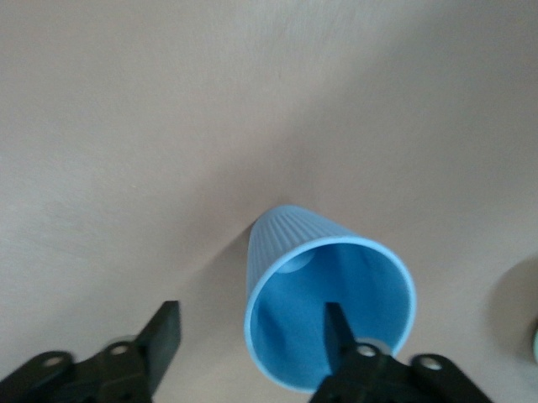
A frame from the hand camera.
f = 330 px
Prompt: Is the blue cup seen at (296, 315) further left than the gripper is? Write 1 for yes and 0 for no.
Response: 0

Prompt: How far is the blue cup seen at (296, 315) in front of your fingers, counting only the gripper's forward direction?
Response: roughly 47 mm

